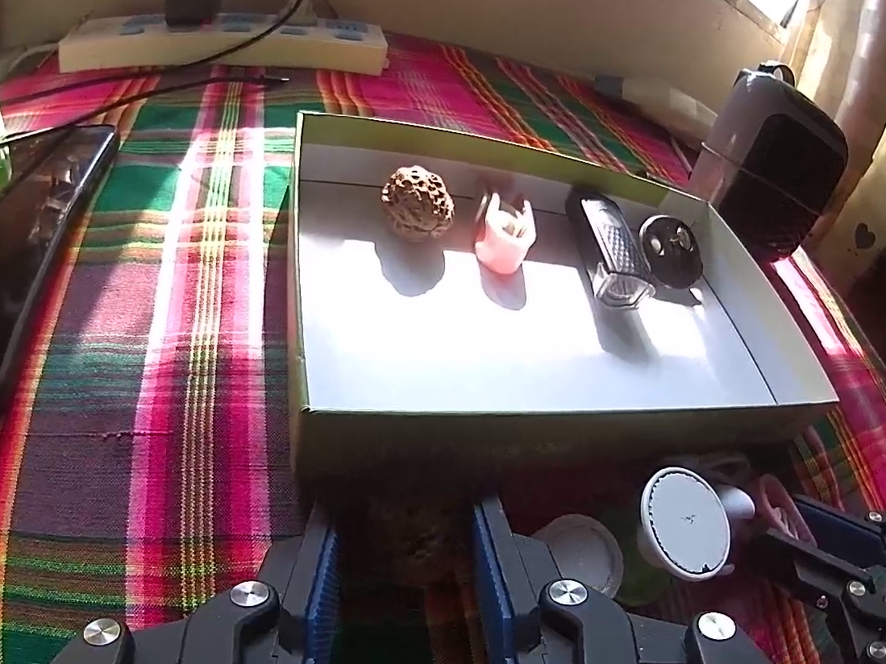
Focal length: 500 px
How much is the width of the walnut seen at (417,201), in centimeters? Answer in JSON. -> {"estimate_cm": 2.6}
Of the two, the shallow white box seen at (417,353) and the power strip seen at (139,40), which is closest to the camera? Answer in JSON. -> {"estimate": "shallow white box"}
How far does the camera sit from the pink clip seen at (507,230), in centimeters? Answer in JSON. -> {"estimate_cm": 20.4}
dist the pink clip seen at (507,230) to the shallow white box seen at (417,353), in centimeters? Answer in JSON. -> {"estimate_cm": 7.8}
